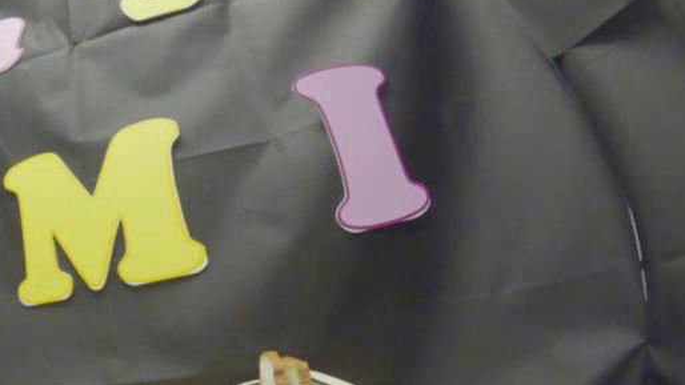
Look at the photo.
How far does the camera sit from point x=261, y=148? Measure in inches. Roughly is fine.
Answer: 28 inches.
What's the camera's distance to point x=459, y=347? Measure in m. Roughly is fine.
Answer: 0.67 meters.
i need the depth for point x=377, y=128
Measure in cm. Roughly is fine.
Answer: 74 centimeters.
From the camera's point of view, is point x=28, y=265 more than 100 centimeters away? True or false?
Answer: False.
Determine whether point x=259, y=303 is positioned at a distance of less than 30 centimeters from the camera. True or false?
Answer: False.
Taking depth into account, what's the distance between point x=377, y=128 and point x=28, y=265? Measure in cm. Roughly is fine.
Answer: 66 centimeters.
